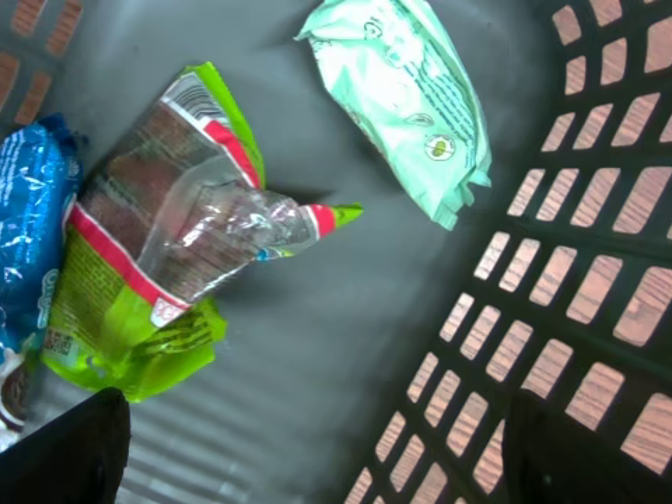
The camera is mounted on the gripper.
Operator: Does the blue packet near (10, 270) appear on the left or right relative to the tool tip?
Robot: left
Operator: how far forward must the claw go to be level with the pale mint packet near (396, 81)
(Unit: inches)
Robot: 6.0
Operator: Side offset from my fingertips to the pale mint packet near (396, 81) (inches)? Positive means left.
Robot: -1.6
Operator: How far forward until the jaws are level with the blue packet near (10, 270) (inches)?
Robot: 3.9
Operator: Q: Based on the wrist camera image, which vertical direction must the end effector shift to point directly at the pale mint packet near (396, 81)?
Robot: up
